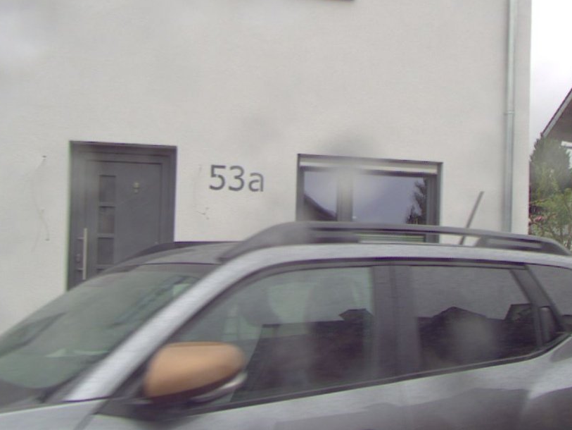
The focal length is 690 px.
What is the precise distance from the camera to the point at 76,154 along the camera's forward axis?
710cm

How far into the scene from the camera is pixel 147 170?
722 cm

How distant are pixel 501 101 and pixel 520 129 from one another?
0.37m

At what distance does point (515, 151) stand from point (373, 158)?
5.21ft

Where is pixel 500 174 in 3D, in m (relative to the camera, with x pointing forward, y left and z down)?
(7.54, -2.30, -0.41)

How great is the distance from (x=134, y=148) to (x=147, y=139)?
0.23m

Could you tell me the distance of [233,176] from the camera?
284 inches

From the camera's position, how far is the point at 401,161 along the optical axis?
24.9ft

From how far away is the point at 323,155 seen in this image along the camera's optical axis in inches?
293

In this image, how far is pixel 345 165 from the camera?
293 inches

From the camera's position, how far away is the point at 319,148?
7.35 m

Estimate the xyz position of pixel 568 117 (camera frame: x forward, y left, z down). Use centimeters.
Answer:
(2884, -1152, -380)

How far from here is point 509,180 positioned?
7.67 meters

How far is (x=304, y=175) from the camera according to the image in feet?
24.1

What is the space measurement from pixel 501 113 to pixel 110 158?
422cm

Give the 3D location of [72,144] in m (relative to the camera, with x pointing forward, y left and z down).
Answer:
(7.09, 2.19, -0.69)
